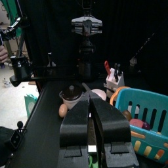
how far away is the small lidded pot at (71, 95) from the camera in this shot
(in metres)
0.543 m

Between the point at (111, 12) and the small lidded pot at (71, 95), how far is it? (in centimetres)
58.1 cm

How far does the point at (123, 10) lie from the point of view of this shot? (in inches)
30.4 in

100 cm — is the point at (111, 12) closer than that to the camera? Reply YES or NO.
YES

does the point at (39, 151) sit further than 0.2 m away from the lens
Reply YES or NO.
YES

